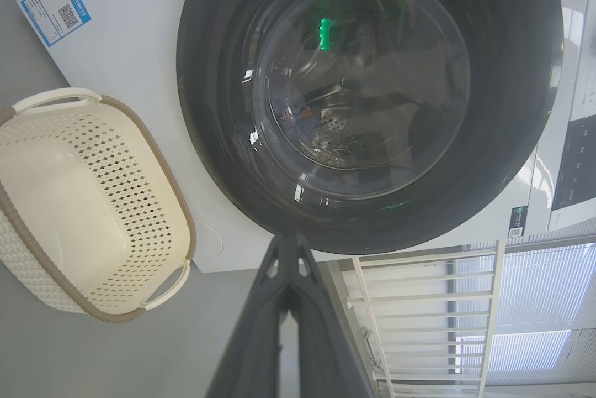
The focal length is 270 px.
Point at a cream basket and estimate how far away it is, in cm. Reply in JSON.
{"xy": [74, 204], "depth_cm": 42.8}
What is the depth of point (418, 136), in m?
0.383
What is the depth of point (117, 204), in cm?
47.9
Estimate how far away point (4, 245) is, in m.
0.280
